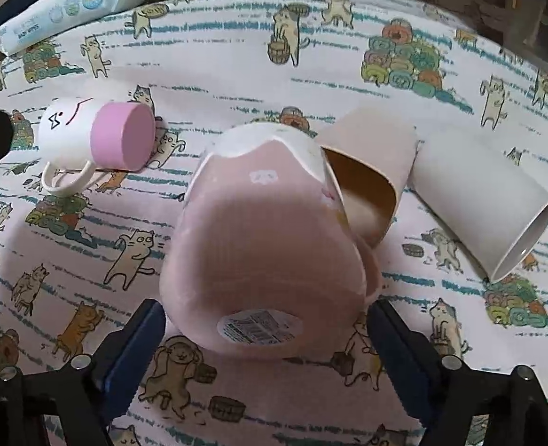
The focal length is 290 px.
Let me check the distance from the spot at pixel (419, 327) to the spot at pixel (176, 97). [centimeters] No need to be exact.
27
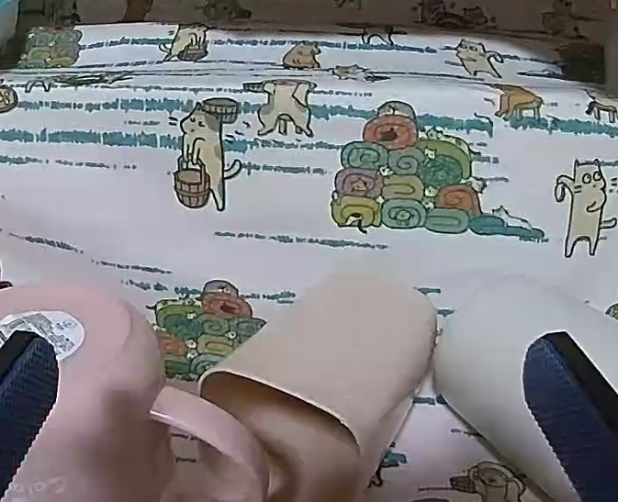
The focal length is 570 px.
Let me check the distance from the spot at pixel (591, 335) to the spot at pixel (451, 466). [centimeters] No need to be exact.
9
